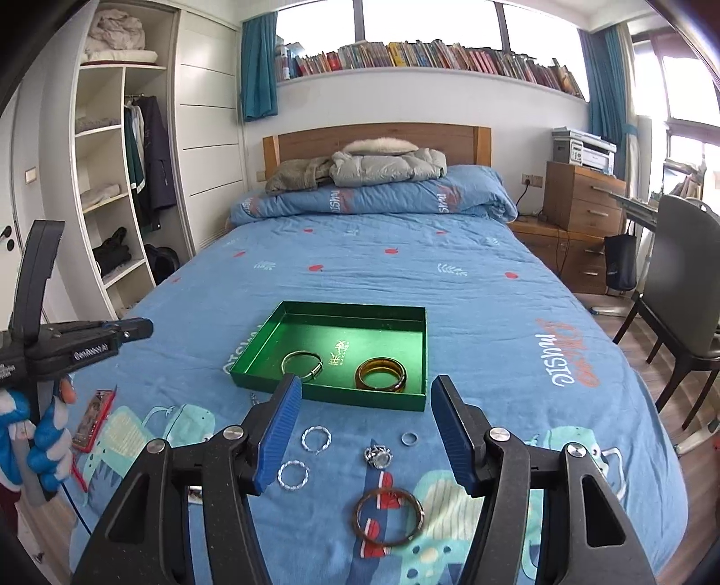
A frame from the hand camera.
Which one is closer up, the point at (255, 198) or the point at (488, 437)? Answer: point at (488, 437)
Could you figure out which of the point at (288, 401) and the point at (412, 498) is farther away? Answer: point at (412, 498)
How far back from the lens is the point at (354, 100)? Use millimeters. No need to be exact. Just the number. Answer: 1483
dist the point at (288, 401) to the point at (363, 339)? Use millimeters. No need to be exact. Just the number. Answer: 403
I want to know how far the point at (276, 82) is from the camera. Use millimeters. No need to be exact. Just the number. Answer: 1418
